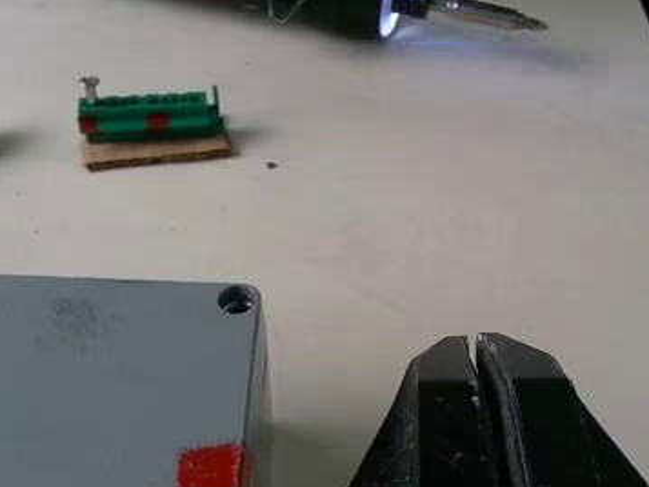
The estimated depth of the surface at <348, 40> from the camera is 317 mm.
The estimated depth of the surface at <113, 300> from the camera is 150 mm.
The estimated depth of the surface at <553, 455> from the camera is 65 mm.
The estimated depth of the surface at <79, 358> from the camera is 140 mm.
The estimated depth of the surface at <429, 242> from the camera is 239 mm.
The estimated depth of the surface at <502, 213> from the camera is 250 mm.
